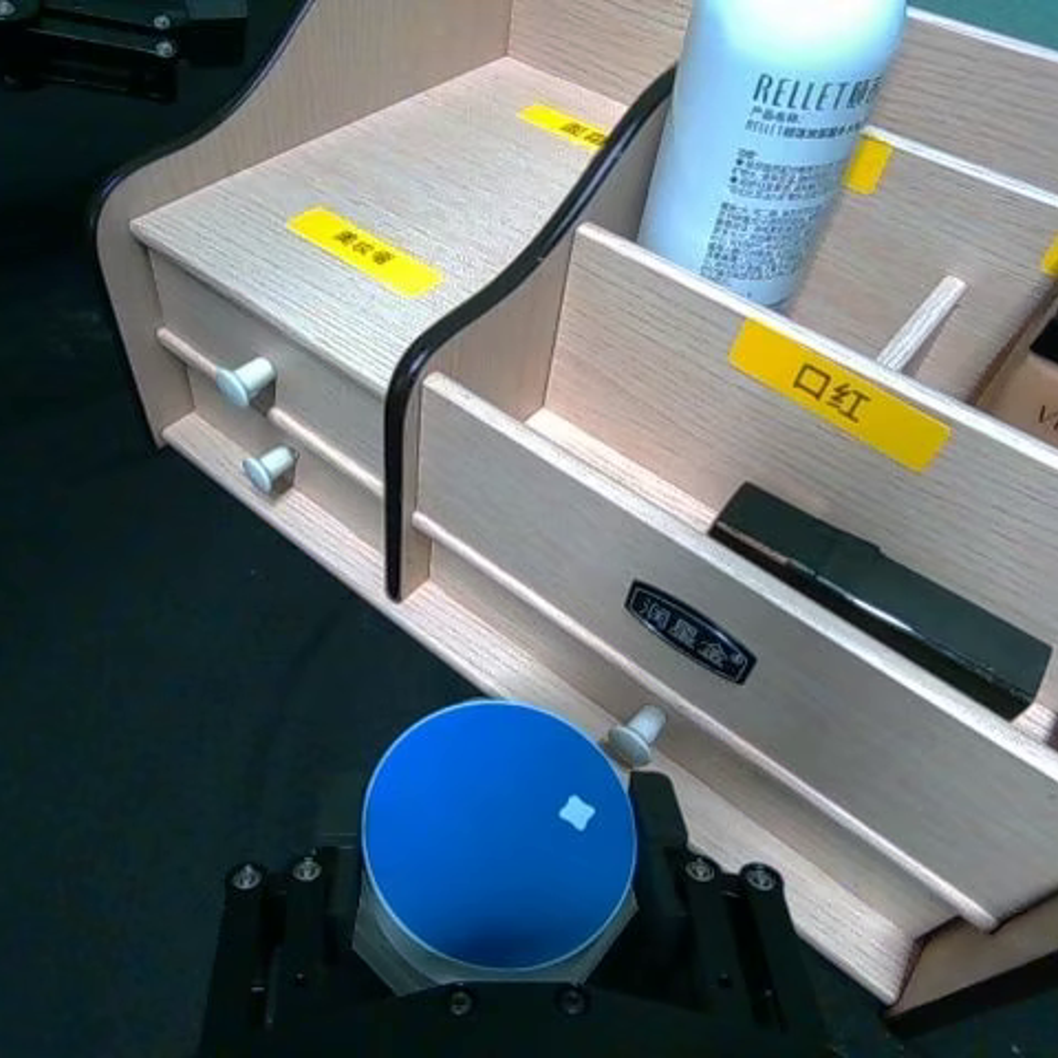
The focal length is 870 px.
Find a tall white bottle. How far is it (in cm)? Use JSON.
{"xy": [779, 76], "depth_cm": 17.5}
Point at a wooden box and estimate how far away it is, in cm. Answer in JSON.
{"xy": [466, 474], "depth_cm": 20.6}
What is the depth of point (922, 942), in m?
0.200
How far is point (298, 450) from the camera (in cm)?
26.5
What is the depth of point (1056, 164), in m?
0.234
